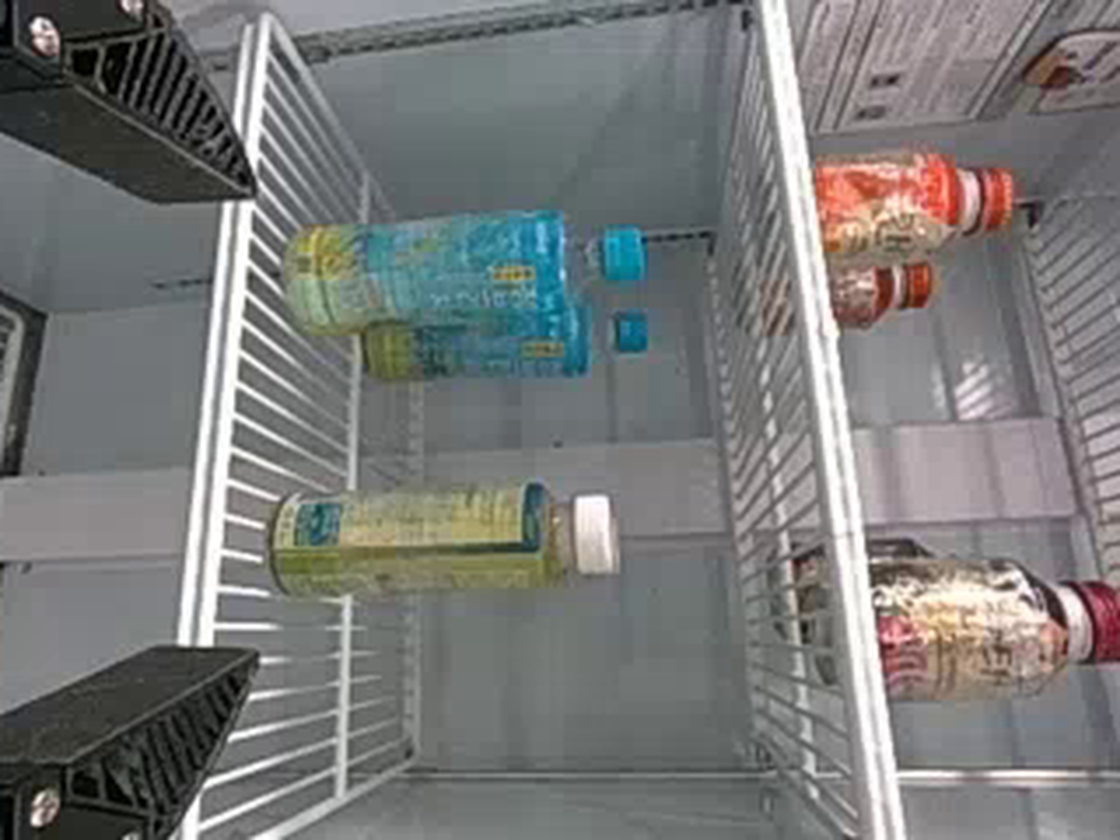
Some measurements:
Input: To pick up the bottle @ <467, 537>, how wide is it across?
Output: 5.2 cm.
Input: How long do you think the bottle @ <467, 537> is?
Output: 18.9 cm.
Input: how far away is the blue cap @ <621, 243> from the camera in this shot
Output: 43.4 cm.
